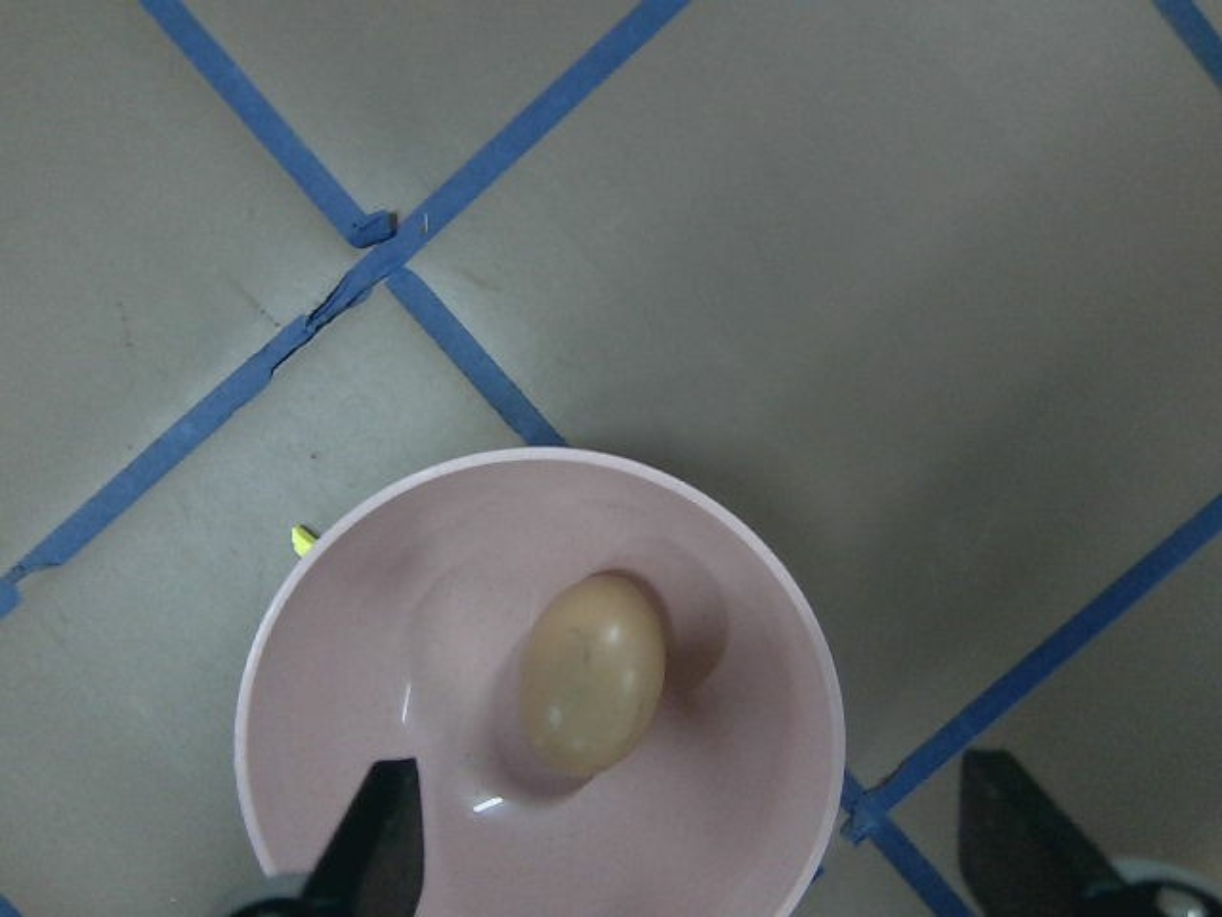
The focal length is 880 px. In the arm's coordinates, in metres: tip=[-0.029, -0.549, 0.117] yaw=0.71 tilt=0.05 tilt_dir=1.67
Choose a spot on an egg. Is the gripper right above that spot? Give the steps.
Egg: pixel (596, 644)
Spot straight below the gripper: (651, 646)
Error right in the image ≈ -0.016 m
Error up in the image ≈ 0.002 m
Image right, in the arm's axes = (cos(yaw), sin(yaw)) = (cos(0.71), sin(0.71)) = (0.758, 0.652)
Image up, in the arm's axes = (-sin(yaw), cos(yaw)) = (-0.652, 0.758)
Move = error right × image right + error up × image up = -0.016 × (0.758, 0.652) + 0.002 × (-0.652, 0.758) = (-0.013, -0.009) m
Goal = tip + move = (-0.029, -0.549) + (-0.013, -0.009) = (-0.042, -0.558) m
Distance to move = √((-0.013)² + (-0.009)²) = 0.016 m
Lined up (within 0.02 m)? 0.016 < 0.02, so yes
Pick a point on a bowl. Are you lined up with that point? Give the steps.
Bowl: pixel (388, 640)
Spot straight below the gripper: (651, 646)
Error right in the image ≈ -0.079 m
Error up in the image ≈ -0.002 m
Image right, in the arm's axes = (cos(yaw), sin(yaw)) = (cos(0.71), sin(0.71)) = (0.758, 0.652)
Image up, in the arm's axes = (-sin(yaw), cos(yaw)) = (-0.652, 0.758)
Move = error right × image right + error up × image up = -0.079 × (0.758, 0.652) + (-0.002) × (-0.652, 0.758) = (-0.059, -0.053) m
Goal = tip + move = (-0.029, -0.549) + (-0.059, -0.053) = (-0.088, -0.602) m
Distance to move = √((-0.059)² + (-0.053)²) = 0.079 m
Lined up (within 0.02 m)? 0.079 ≥ 0.02, so no
